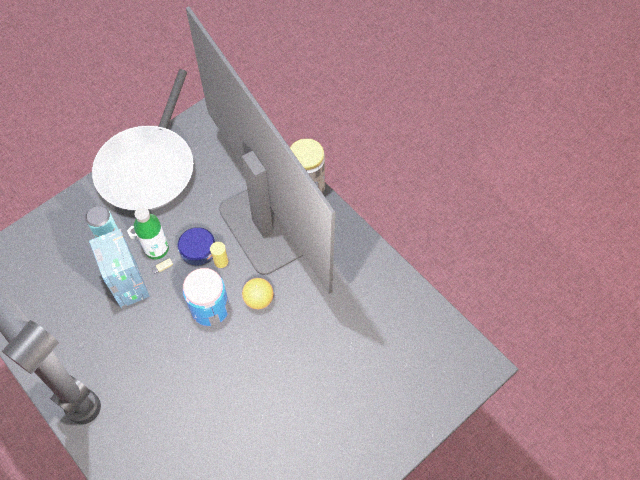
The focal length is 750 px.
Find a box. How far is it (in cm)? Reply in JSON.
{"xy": [119, 268], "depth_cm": 152.9}
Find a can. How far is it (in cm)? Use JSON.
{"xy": [196, 246], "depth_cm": 169.4}
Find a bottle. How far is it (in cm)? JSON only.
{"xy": [150, 234], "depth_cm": 161.6}
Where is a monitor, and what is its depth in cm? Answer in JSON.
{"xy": [264, 175], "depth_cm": 151.3}
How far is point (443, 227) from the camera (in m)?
2.75
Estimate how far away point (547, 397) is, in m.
2.46
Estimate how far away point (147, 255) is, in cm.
171.2
